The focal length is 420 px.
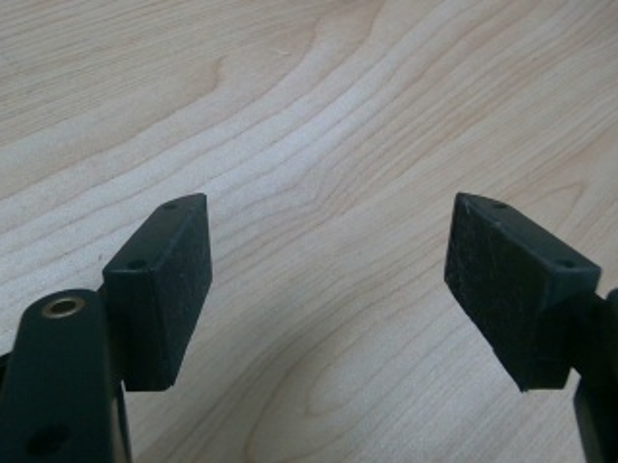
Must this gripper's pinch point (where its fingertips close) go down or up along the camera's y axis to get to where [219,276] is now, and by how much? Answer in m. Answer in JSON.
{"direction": "down", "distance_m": 0.019}

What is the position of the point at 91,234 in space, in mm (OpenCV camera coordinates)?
(-70, 1, 133)

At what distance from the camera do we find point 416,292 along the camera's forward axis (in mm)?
146

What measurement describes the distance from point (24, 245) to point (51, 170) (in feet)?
0.09

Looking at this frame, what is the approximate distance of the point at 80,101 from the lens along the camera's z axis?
15.3 centimetres

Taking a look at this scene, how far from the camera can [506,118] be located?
0.19 m

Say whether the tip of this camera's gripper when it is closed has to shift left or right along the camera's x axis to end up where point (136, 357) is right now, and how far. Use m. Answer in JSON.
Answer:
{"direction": "left", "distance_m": 0.034}

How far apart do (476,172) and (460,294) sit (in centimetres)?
8.8

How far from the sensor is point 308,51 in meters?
0.19

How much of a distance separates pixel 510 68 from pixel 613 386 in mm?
183

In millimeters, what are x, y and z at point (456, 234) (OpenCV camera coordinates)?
(36, 1, 103)

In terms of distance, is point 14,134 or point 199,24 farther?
point 199,24

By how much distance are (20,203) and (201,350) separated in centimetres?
7.6

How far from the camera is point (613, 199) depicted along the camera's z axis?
0.18 m

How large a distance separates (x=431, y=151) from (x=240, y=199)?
82mm

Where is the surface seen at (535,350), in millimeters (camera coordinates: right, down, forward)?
(41, 22, 77)

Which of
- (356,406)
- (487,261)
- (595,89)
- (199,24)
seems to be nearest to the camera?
(487,261)

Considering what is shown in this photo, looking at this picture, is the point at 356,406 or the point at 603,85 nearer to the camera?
the point at 356,406

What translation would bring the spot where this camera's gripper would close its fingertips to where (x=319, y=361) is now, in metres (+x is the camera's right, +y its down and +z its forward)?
(0.000, 0.045, 0.022)

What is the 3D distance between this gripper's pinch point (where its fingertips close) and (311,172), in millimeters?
54

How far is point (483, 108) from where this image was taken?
0.19m

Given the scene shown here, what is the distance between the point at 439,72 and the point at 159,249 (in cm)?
16.7

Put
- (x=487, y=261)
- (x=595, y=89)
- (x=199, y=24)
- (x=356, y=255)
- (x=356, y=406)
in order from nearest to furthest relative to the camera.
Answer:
(x=487, y=261), (x=356, y=406), (x=356, y=255), (x=199, y=24), (x=595, y=89)

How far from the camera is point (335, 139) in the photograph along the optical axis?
167mm

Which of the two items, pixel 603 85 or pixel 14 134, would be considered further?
pixel 603 85

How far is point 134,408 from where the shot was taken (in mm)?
114

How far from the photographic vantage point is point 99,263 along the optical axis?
13.0 cm
